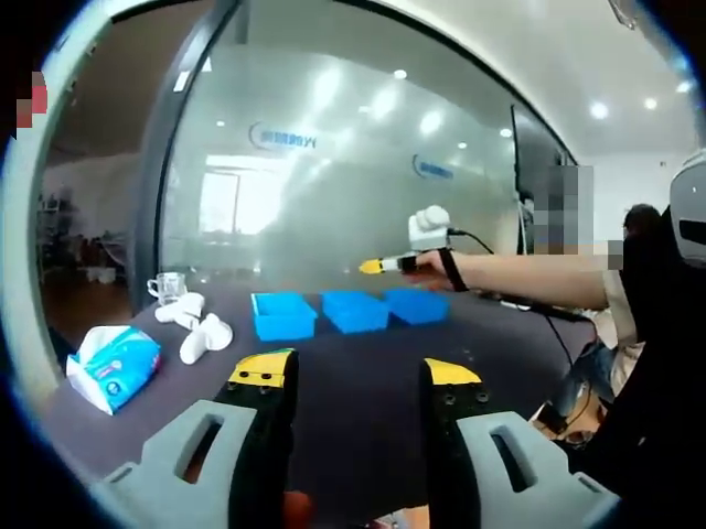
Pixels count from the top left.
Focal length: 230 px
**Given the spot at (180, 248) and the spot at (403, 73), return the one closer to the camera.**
the spot at (180, 248)

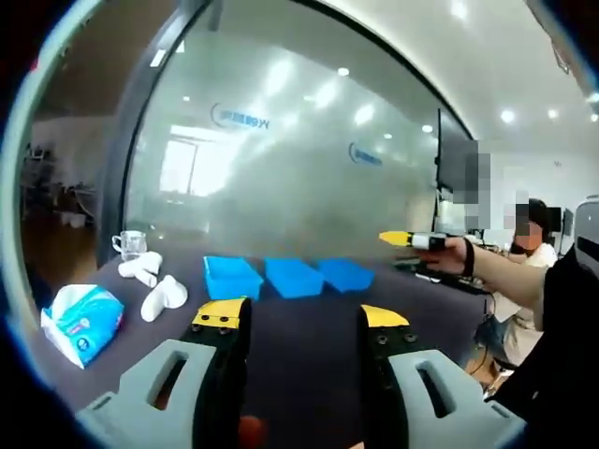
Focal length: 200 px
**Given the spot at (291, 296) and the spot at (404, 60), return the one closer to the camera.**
the spot at (291, 296)

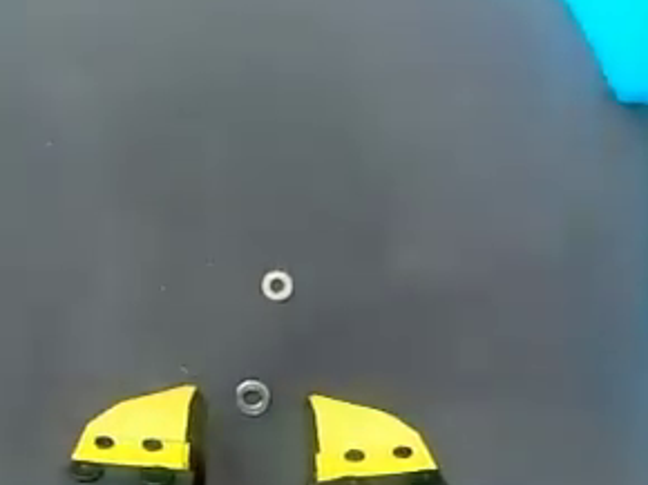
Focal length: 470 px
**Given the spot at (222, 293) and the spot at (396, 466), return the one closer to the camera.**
the spot at (396, 466)

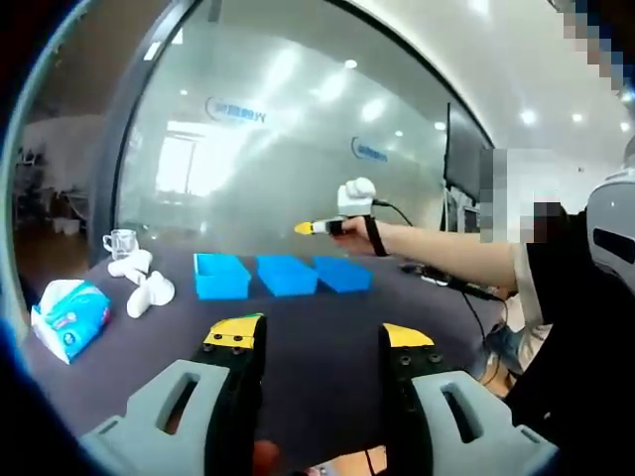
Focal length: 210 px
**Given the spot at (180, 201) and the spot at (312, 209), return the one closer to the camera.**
the spot at (180, 201)

